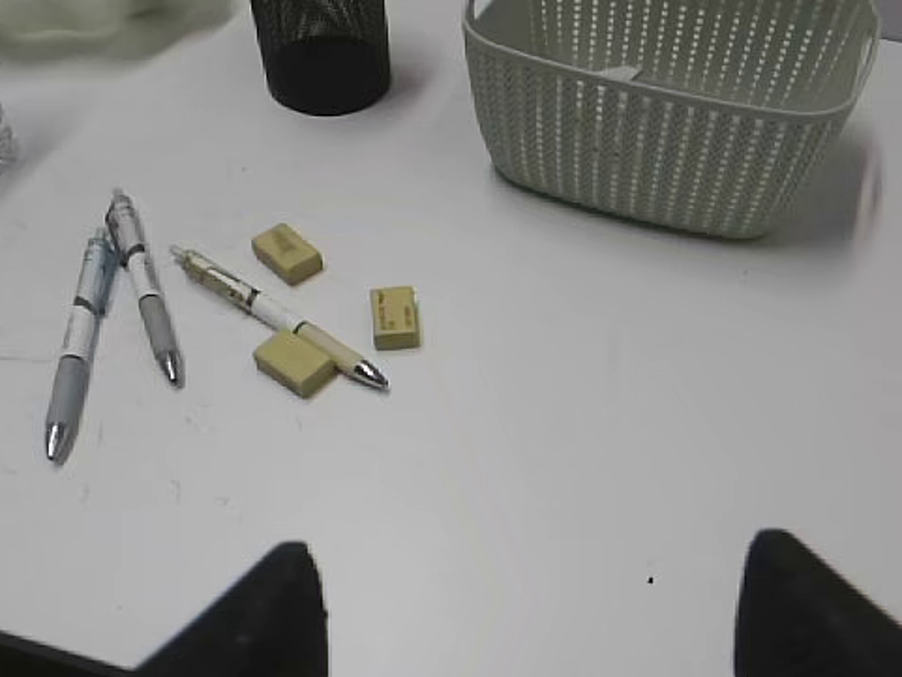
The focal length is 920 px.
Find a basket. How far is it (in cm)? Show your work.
Pixel: (677, 113)
Endpoints: (479, 119), (844, 119)
Apparent size = 844 - 479 = 365 px
Real size ≈ 18.9 cm
Distance = focal length · real size / apparent size = 920 · 18.9 / 365 = 47.6 cm
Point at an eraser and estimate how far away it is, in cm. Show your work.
Pixel: (282, 248)
Endpoints: (263, 233), (310, 274)
Apparent size = √((310 - 263)² + (274 - 233)²) = 62 px
Real size ≈ 3.4 cm
Distance = focal length · real size / apparent size = 920 · 3.4 / 62 = 50.5 cm
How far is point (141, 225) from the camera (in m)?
0.49
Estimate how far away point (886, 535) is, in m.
0.39
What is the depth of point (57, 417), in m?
0.41
